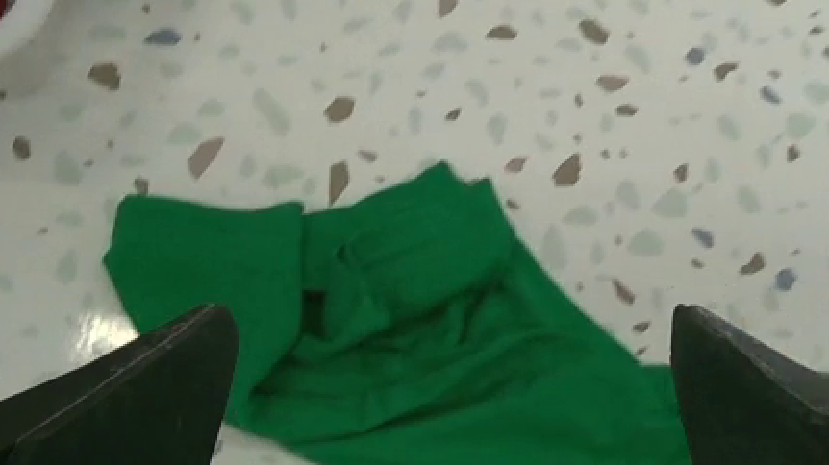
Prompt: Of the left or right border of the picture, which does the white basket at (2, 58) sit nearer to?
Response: Left

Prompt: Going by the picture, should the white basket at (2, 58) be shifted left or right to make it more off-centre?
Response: Left

